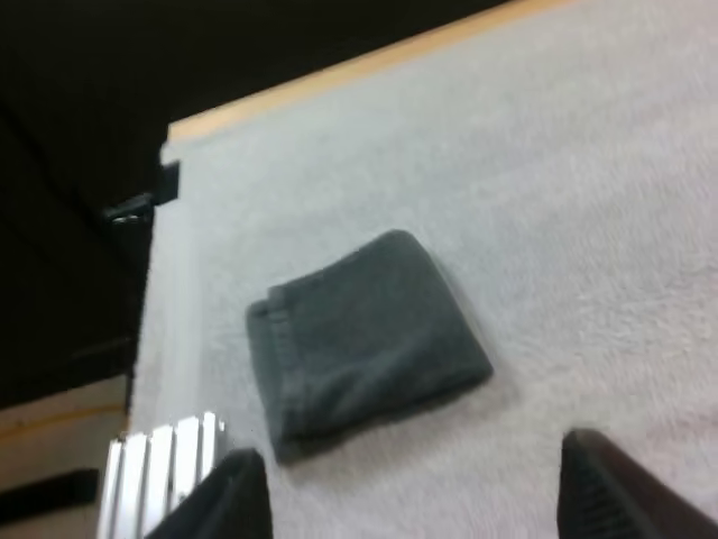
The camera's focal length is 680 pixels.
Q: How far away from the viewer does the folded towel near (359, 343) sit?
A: About 17.2 inches
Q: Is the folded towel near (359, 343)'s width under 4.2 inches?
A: No
